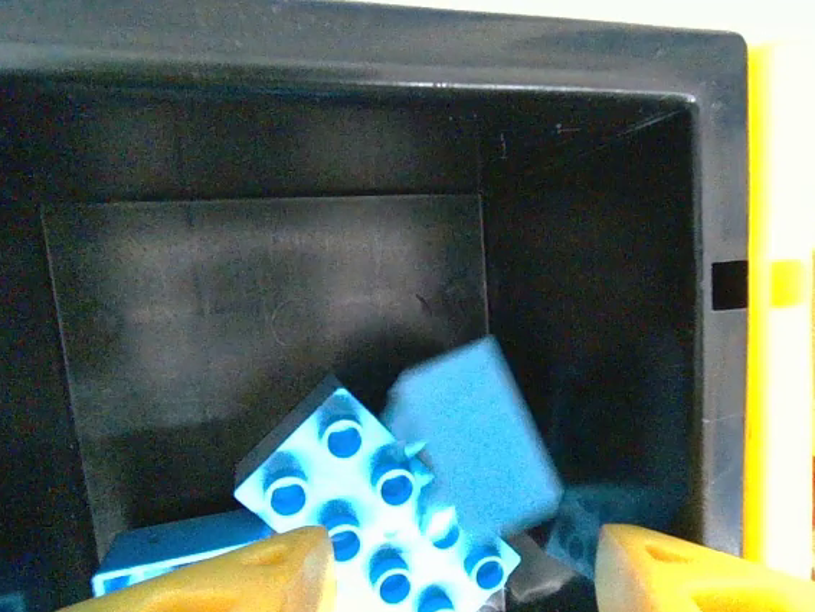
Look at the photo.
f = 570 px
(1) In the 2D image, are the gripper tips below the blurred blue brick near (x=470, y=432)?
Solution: Yes.
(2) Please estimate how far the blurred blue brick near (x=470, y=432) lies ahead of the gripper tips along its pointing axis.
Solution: I'd say 3.7 centimeters.
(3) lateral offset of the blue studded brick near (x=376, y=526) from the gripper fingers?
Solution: From here, 2.0 centimeters to the left.
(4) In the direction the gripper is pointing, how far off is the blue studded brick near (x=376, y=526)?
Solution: I'd say 2.8 centimeters.
